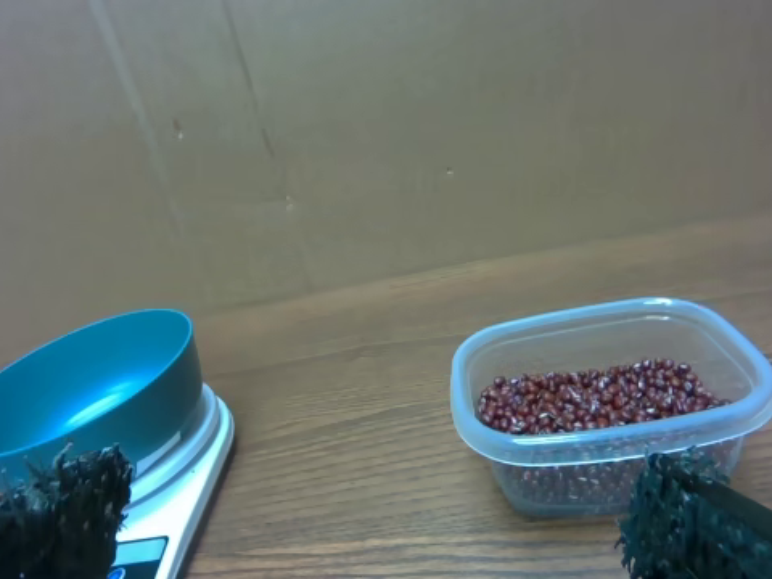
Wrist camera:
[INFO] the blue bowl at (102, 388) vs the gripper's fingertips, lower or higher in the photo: higher
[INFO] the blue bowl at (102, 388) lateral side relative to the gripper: left
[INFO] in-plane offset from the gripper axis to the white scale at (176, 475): 14.4 centimeters left and 19.3 centimeters down
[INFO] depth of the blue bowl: 43.5 centimeters
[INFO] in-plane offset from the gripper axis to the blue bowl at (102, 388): 23.9 centimeters left and 18.6 centimeters down
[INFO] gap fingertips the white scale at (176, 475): 31.0 centimeters
